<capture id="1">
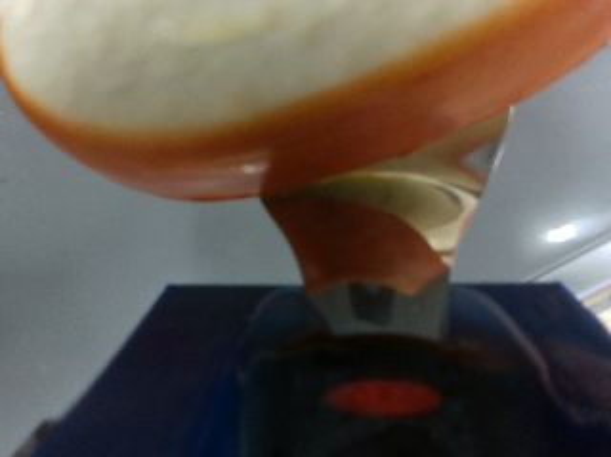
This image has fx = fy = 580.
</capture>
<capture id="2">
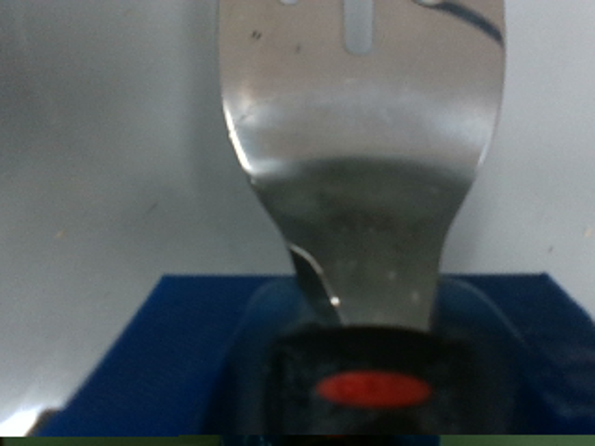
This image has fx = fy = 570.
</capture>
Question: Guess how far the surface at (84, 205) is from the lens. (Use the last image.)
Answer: 0.118 meters

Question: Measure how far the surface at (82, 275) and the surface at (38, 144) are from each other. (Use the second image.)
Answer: 0.032 meters

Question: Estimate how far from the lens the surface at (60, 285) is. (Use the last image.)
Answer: 0.112 meters

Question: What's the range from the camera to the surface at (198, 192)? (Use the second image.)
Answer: 0.122 meters

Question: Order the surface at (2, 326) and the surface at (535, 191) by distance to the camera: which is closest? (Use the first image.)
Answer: The surface at (2, 326)

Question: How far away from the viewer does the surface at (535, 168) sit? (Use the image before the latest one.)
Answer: 0.226 meters

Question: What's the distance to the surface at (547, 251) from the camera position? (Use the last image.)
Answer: 0.126 meters

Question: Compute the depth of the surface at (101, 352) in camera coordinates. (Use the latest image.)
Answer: 0.108 meters

